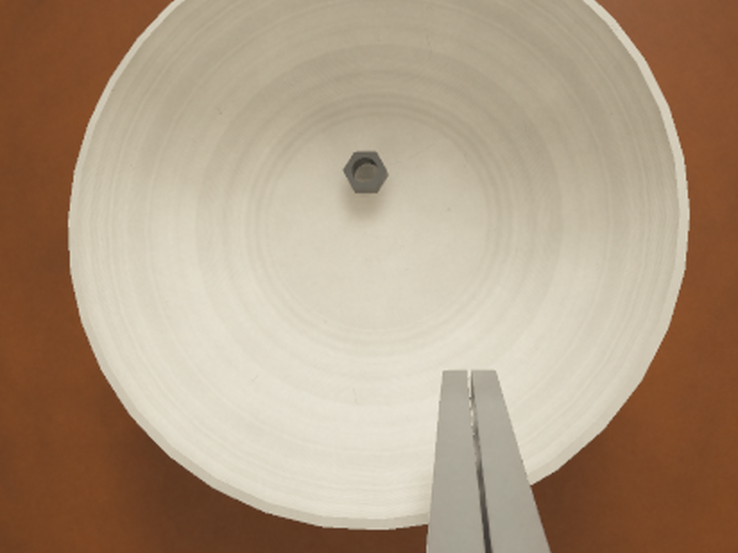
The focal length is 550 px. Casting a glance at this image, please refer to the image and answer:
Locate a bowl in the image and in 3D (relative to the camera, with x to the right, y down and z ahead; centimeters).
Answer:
[402,283], at (1.1, 0.2, 18.0)

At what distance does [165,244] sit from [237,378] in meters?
0.05

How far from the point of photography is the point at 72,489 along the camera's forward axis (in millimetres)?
193

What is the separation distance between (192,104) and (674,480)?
0.699 feet

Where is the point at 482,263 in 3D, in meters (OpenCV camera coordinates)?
(0.037, -0.004, 0.177)

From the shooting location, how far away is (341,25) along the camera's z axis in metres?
0.18

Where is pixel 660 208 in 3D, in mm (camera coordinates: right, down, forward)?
(79, -19, 134)

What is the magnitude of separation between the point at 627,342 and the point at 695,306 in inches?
2.39

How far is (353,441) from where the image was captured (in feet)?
0.52

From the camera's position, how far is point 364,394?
0.558 feet

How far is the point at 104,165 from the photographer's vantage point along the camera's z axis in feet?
0.52

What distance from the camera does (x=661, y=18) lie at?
18.2cm

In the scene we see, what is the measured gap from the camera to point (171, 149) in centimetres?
17.5

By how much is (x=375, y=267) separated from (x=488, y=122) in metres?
0.06

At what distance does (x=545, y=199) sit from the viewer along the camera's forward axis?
0.558 feet

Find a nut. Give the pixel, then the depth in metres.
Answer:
[366, 160], 0.182 metres
